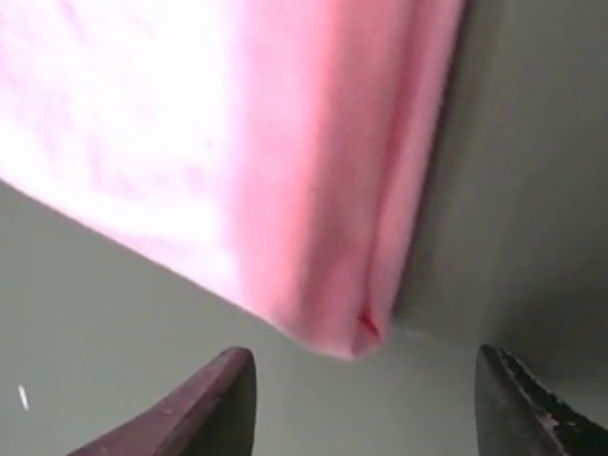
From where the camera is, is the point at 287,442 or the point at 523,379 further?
the point at 287,442

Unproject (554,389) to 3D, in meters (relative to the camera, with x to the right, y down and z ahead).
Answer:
(0.046, 0.029, 0.141)

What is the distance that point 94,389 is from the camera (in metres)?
0.232

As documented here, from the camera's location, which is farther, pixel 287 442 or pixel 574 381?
pixel 287 442

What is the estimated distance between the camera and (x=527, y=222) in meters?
0.135

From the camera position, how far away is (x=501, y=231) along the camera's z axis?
13.9cm

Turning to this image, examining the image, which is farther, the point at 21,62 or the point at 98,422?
the point at 98,422

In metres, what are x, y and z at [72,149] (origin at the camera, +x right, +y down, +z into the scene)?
(-0.048, -0.016, 0.174)

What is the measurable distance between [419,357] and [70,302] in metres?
0.112

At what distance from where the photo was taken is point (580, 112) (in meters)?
0.124

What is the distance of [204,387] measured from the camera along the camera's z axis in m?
0.120

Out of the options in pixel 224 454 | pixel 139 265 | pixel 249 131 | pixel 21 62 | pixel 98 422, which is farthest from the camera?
pixel 98 422

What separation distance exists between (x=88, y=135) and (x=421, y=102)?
0.242ft

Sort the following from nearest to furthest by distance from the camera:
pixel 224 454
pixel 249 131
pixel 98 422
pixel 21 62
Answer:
1. pixel 224 454
2. pixel 249 131
3. pixel 21 62
4. pixel 98 422

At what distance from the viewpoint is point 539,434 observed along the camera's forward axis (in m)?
0.097

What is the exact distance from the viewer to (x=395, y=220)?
143mm

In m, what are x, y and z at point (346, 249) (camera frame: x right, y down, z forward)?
(0.008, 0.004, 0.142)

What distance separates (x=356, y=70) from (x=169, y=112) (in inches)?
1.72

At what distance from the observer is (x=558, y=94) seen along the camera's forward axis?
125 millimetres

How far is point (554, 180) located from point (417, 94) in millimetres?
27

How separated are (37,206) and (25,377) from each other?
0.062 metres

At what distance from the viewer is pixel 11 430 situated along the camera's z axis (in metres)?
0.270

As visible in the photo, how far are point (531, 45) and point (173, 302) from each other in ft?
0.365
